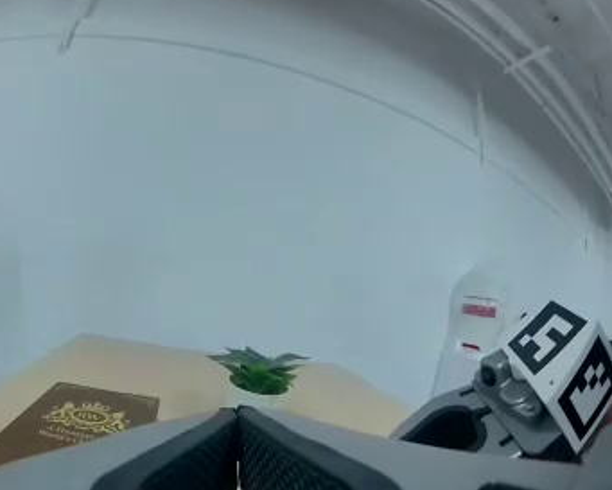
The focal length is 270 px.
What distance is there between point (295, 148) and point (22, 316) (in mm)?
1390

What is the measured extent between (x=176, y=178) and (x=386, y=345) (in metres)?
1.248

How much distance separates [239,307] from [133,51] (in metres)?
1.289

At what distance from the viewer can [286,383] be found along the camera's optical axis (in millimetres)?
438

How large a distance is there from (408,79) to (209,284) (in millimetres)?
1694

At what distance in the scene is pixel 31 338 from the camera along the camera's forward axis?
26.28 inches

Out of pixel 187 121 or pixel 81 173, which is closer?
pixel 81 173

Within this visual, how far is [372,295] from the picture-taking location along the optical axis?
131.8cm

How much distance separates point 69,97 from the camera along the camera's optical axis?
822 mm

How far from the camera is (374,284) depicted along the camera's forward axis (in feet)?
4.354

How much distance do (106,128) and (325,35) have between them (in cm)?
129.1

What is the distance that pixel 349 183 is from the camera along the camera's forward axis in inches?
52.15

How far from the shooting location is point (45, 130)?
769mm

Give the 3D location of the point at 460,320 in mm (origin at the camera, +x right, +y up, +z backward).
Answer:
(880, -395, -1479)

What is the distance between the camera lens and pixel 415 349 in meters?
1.417

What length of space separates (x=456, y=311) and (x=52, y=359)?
1816 millimetres

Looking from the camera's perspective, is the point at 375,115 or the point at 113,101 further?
the point at 375,115

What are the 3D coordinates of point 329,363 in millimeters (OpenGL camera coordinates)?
(113, -487, -1090)

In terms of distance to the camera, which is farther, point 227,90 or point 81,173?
point 227,90

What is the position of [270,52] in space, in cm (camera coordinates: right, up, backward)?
(-12.8, 97.7, -124.7)

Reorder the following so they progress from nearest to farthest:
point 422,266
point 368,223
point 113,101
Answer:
point 113,101, point 368,223, point 422,266

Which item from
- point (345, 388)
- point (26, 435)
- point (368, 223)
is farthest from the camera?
point (368, 223)

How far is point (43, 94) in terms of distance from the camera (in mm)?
769
